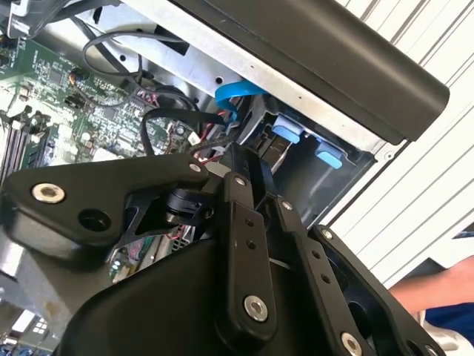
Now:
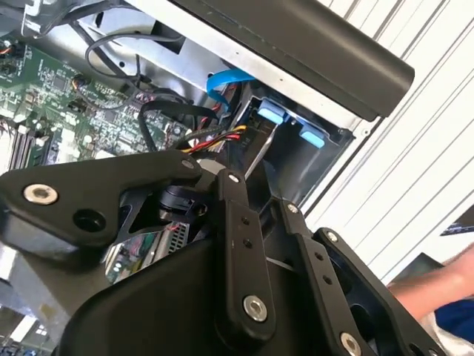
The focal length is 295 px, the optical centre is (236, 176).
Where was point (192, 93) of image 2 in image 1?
[196, 92]
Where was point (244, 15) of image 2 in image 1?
[263, 24]
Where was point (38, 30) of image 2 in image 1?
[26, 32]
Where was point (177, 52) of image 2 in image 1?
[183, 53]
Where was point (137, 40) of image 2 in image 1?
[139, 39]
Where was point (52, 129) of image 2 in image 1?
[48, 124]
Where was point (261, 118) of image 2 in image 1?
[274, 135]
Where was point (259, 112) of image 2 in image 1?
[273, 129]
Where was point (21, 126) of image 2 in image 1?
[15, 121]
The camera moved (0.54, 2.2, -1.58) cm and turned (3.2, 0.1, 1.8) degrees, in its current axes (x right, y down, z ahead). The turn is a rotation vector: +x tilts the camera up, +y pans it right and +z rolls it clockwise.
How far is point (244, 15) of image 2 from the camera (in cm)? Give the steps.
Same point in image 1: (263, 24)
Lens distortion: small
Without the rotation = (263, 24) rotated by (-3.2, -0.1, -1.8) degrees = (257, 44)
Disparity in y = 44 − 15 = 29 px
Pixels from centre = 44 − 176 = -132 px
Depth = (focal length × move down − pixels from centre × move ahead) / disparity = (295 × 2.2 − (-132) × (-1.58)) / 29 = (649 − 208.56) / 29 = 440.44 / 29 = 15.2 cm
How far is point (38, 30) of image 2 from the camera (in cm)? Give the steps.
Same point in image 1: (26, 32)
Lens distortion: small
Without the rotation = (26, 32) rotated by (-3.2, -0.1, -1.8) degrees = (26, 58)
Disparity in y = 58 − 30 = 28 px
Pixels from centre = 58 − 176 = -118 px
Depth = (focal length × move down − pixels from centre × move ahead) / disparity = (295 × 2.2 − (-118) × (-1.58)) / 28 = (649 − 186.44) / 28 = 462.56 / 28 = 16.5 cm
